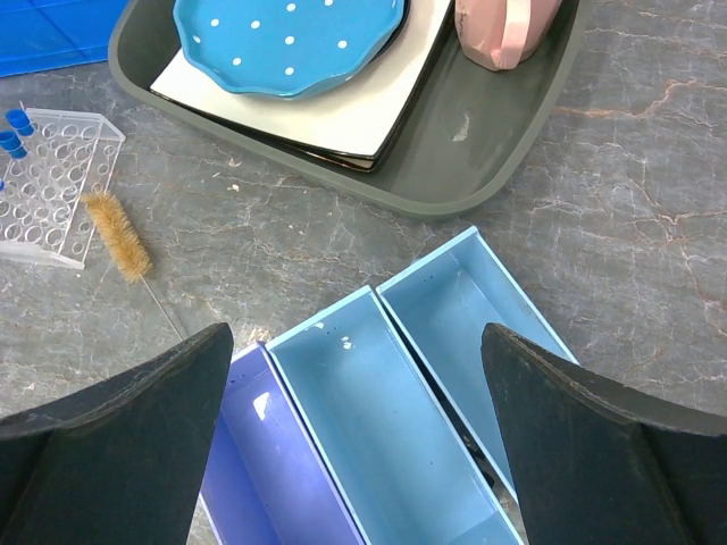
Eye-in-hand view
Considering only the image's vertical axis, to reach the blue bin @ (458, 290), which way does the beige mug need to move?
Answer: down
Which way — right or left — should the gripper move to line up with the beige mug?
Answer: right
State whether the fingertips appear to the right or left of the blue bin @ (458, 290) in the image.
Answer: left
